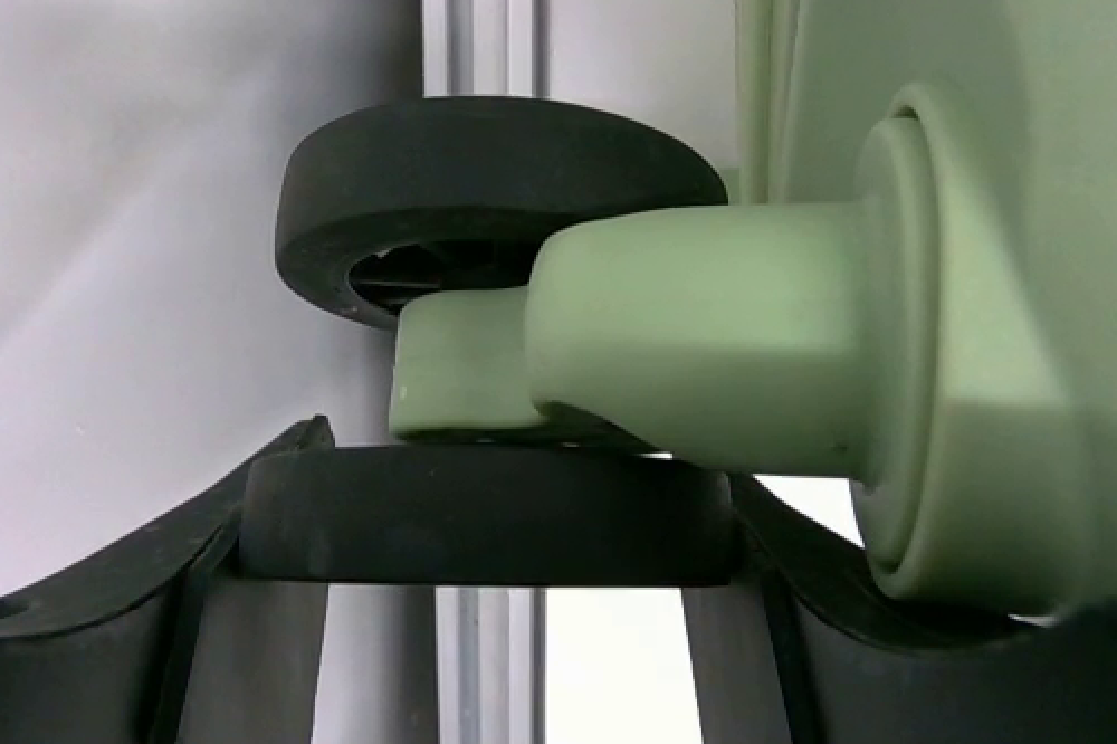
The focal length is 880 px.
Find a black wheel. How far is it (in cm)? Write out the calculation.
Position in the image: (423, 197)
Endpoints: (274, 252), (650, 129)
Size in pixels = √((650 − 274)² + (252 − 129)²) = 396 px
Actual size ≈ 4.3 cm
Distance = focal length × actual size ÷ size in pixels = 880 × 4.3 ÷ 396 = 9.6 cm
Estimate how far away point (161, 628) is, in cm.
6.9
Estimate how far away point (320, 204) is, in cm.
9.1
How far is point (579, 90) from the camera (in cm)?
26.8
